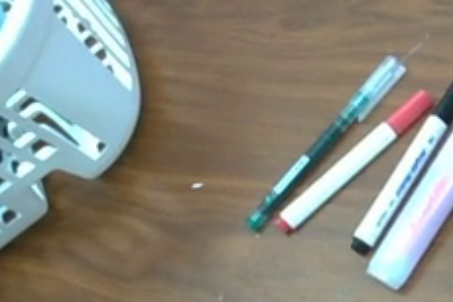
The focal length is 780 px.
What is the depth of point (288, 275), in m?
0.489
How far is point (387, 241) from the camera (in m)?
0.448
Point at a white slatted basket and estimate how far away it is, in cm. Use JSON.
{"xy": [48, 103], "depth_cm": 50.6}
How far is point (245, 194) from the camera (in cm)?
52.8
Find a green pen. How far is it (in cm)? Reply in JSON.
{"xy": [388, 74], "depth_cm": 49.9}
